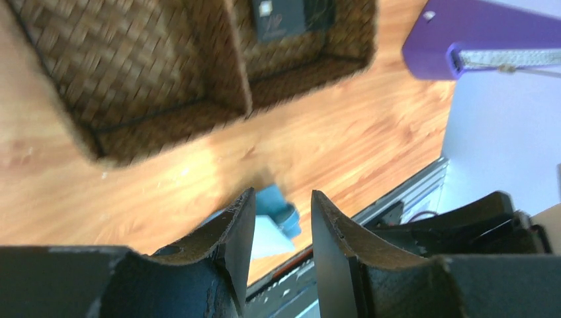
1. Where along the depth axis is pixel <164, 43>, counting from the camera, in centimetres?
roughly 23.2 centimetres
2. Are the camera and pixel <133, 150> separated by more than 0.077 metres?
yes
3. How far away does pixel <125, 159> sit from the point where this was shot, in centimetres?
roughly 17.6 centimetres
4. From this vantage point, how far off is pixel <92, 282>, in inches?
roughly 1.2 inches
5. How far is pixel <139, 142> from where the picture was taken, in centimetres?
roughly 20.1 centimetres
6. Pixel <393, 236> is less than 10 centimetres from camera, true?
no
